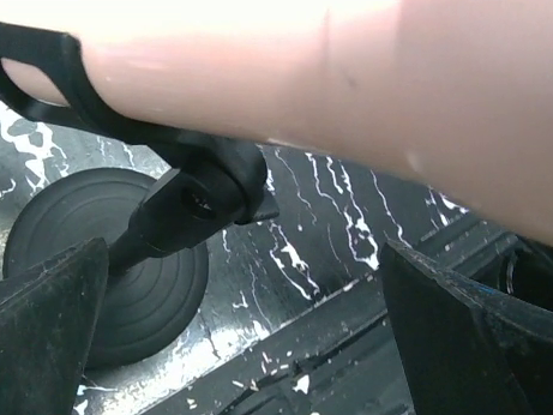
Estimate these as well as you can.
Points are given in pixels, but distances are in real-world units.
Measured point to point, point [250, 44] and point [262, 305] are 264 millimeters apart.
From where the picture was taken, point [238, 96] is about 70 millimeters away.
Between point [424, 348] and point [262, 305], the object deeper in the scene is point [262, 305].
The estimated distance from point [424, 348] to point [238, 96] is 80 millimeters.
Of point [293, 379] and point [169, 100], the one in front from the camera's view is point [169, 100].
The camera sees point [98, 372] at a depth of 261 millimeters.
